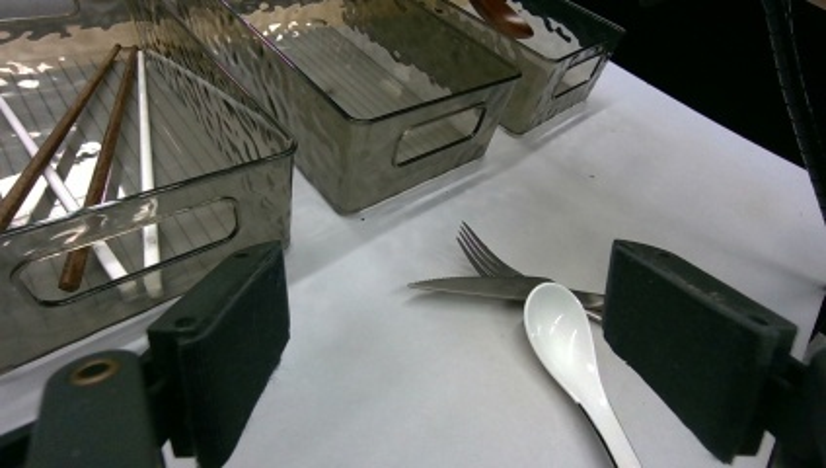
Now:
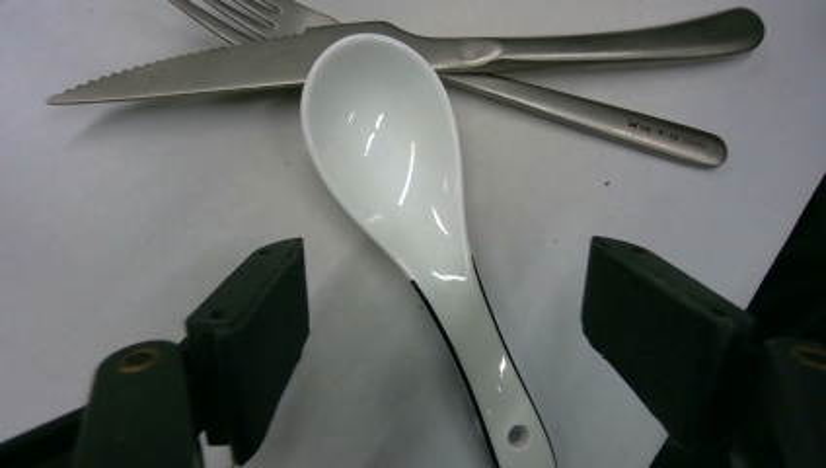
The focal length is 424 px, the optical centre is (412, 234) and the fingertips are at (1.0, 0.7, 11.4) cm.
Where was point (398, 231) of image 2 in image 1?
[568, 376]
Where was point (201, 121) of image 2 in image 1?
[461, 307]
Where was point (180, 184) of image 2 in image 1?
[451, 335]
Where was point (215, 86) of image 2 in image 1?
[477, 292]
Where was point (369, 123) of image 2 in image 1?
[551, 322]
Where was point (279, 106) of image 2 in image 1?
[497, 307]
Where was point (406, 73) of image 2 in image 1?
[569, 303]
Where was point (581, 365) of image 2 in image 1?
out of view
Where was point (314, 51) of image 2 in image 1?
[521, 286]
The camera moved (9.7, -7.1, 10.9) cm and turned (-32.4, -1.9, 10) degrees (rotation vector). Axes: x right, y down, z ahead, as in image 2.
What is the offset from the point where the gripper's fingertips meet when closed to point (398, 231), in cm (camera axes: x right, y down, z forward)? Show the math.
Match in image 1: (568, 376)
Lens distortion: small
Without the rotation = (568, 376) rotated by (32.4, 1.9, -10) degrees = (584, 99)
Disparity in x = 584 - 398 = 186 px
Pixels from centre = 584 - 412 = 172 px
Depth = (focal length * move right - pixels from centre * move ahead) / disparity = (424 * 9.7 - 172 * 10.9) / 186 = (4112.8 - 1874.8) / 186 = 2238 / 186 = 12.0 cm
Right of the camera = (x - centre x) * depth / focal length = (398 - 412) * 12.0 / 424 = -0.4 cm
Down from the camera = (y - centre y) * depth / focal length = (231 - 234) * 12.0 / 424 = -0.1 cm
Offset = (right, down, depth) - fingertips = (-0.4, -0.1, 12.0) - (1.0, 0.7, 11.4) = (-1.4, -0.8, 0.6) cm
Between the fingers? maybe
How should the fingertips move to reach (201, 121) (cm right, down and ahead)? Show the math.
Match in image 1: (461, 307)
Lens distortion: small
Without the rotation = (461, 307) rotated by (32.4, 1.9, -10) degrees = (470, 46)
Disparity in x = 470 - 201 = 269 px
Pixels from centre = 470 - 412 = 58 px
Depth = (focal length * move right - pixels from centre * move ahead) / disparity = (424 * 9.7 - 58 * 10.9) / 269 = (4112.8 - 632.2) / 269 = 3480.6 / 269 = 12.9 cm
Right of the camera = (x - centre x) * depth / focal length = (201 - 412) * 12.9 / 424 = -6.4 cm
Down from the camera = (y - centre y) * depth / focal length = (121 - 234) * 12.9 / 424 = -3.4 cm
Offset = (right, down, depth) - fingertips = (-6.4, -3.4, 12.9) - (1.0, 0.7, 11.4) = (-7.4, -4.1, 1.5) cm
Between the fingers? no
